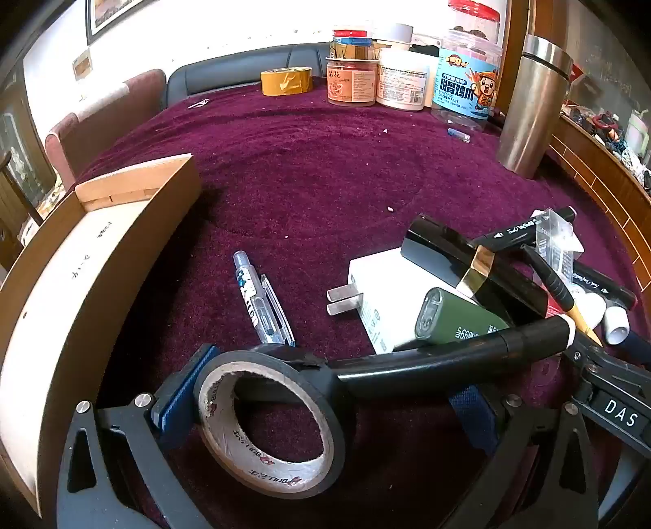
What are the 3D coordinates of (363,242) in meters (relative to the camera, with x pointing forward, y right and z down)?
(0.152, 0.023, -0.020)

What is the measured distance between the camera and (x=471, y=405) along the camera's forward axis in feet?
0.23

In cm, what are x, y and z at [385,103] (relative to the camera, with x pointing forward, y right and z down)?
(32.9, 9.5, -28.0)

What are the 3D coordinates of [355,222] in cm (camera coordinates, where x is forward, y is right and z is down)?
(16.4, 1.9, -3.5)

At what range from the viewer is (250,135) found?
0.854ft

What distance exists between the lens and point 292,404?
3.84 inches

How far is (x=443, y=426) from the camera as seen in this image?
0.292 feet

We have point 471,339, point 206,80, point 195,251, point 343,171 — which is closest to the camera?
point 471,339

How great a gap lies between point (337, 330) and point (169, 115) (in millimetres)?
576

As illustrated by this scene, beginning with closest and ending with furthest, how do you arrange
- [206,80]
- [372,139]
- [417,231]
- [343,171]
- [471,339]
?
1. [471,339]
2. [417,231]
3. [343,171]
4. [372,139]
5. [206,80]

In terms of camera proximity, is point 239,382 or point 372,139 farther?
point 372,139

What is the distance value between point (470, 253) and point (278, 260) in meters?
0.10

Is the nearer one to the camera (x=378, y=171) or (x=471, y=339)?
(x=471, y=339)

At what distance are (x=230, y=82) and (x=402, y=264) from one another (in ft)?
4.94

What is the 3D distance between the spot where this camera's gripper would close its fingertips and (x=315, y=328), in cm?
1.5

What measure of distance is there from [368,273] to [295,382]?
0.190 feet

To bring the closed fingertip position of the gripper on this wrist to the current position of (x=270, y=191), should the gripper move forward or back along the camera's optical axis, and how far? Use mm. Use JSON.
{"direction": "forward", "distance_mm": 55}

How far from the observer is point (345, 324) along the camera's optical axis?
0.396ft

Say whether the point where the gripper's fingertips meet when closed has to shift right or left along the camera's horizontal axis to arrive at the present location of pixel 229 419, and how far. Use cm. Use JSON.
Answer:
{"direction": "left", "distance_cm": 4.0}

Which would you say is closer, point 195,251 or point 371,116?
point 195,251

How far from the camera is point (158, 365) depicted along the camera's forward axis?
10.3cm

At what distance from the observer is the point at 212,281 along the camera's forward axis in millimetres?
135

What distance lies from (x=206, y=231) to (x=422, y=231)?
140mm

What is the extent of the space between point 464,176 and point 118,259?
0.934 feet

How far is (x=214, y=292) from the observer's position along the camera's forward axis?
0.13m

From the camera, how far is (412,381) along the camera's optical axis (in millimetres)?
74

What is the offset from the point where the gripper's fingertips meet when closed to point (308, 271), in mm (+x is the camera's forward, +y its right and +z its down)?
(9, -10, -37)
